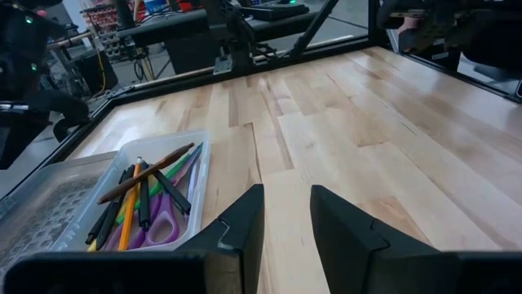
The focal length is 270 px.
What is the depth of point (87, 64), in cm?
338.9
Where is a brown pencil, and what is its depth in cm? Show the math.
Pixel: (122, 188)
Endpoints: (98, 203), (193, 144)
Size in pixels = sqrt((193 - 98)**2 + (203 - 144)**2) = 112 px
Physical size ~ 14.8 cm
Depth = focal length * physical size / size in pixels = 270 * 14.8 / 112 = 35.7 cm
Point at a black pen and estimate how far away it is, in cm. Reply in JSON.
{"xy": [115, 205], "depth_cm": 31.4}
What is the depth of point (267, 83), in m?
0.623
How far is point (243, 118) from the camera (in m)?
0.496
